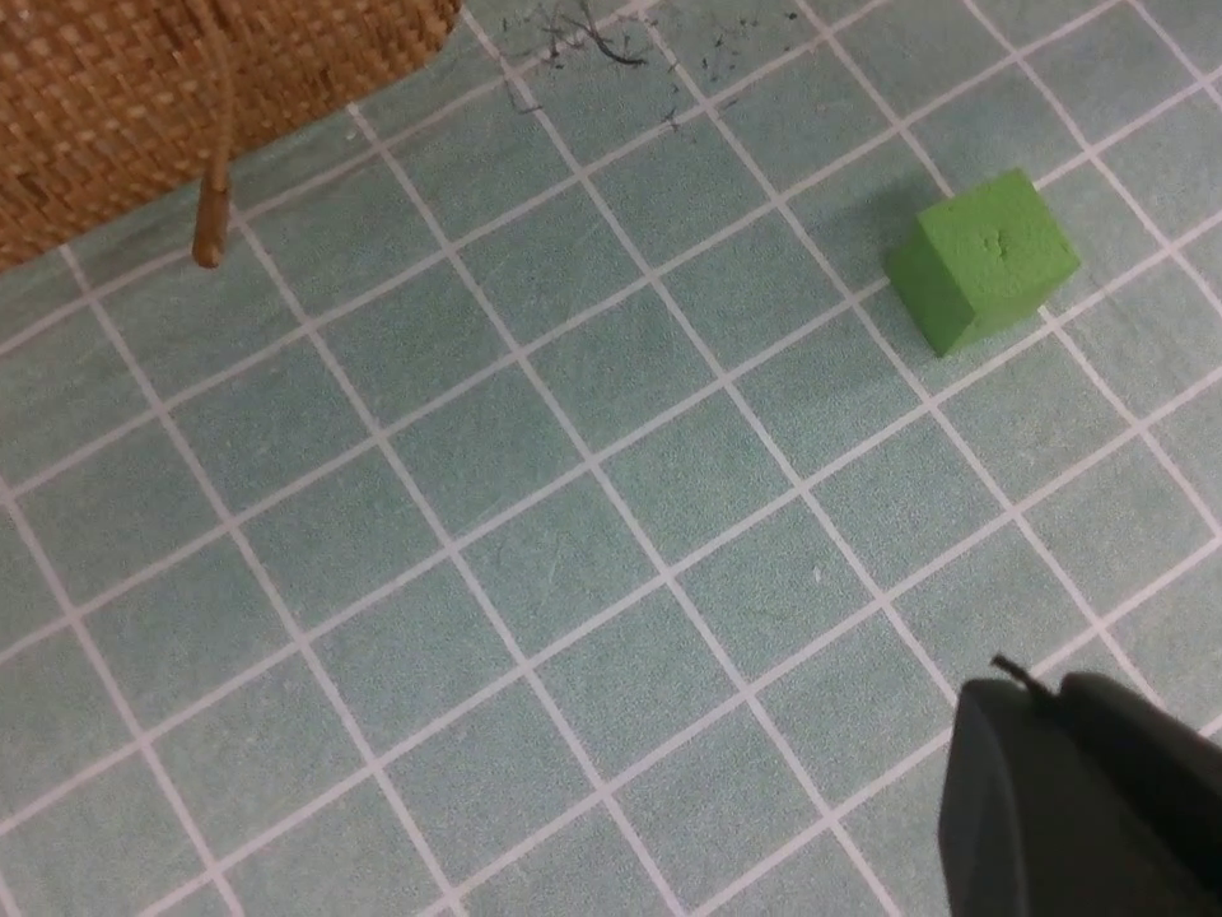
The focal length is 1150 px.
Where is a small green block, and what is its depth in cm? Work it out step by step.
Location: (984, 263)
Opposite edges: (905, 305), (1054, 217)
Size in the image = √((1054 − 905)² + (305 − 217)²) = 173 px
Actual size ≈ 4.9 cm
Depth = focal length × actual size ÷ size in the image = 1150 × 4.9 ÷ 173 = 32.6 cm
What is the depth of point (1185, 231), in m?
0.380
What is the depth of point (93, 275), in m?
0.356
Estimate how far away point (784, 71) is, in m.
0.391
